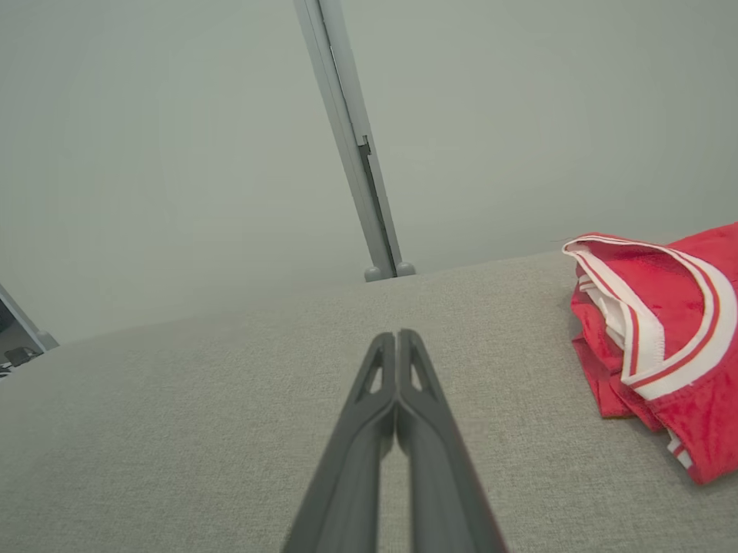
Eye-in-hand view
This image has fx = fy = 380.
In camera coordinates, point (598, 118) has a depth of 65.1 cm.
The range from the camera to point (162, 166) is 82.0 cm.
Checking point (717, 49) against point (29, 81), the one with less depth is point (717, 49).
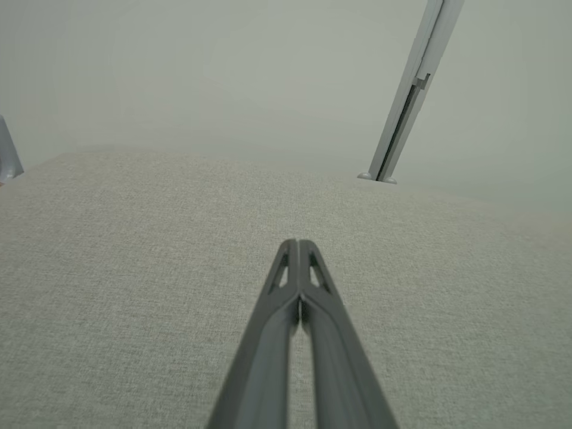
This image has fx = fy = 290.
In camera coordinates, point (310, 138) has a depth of 77.2 cm.
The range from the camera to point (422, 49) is 64.3 cm.
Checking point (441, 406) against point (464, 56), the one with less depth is point (441, 406).
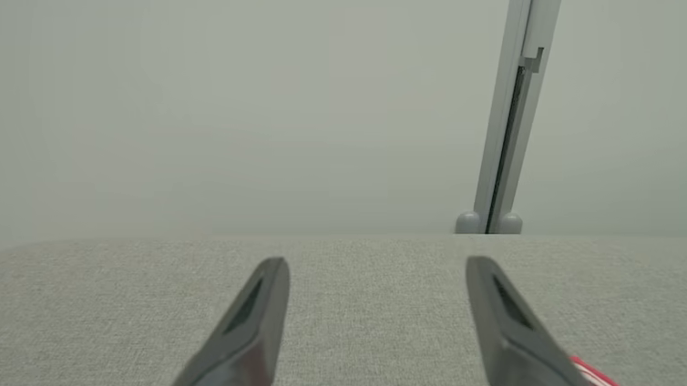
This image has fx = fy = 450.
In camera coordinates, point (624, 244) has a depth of 40.5 cm.
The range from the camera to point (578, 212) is 75.3 cm.
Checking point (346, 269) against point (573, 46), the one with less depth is point (346, 269).
